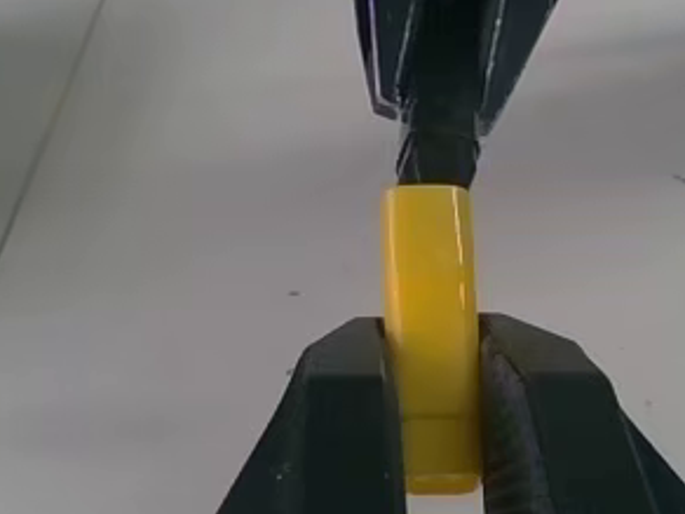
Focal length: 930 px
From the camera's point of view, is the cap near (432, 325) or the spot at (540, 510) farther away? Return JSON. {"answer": "cap near (432, 325)"}
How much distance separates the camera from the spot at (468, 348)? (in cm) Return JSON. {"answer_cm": 9.4}
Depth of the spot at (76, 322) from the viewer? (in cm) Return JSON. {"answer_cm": 28.2}
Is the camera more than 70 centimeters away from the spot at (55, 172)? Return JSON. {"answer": false}
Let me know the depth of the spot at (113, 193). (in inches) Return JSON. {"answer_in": 12.6}
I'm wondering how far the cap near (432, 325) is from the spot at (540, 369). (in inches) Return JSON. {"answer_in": 0.7}
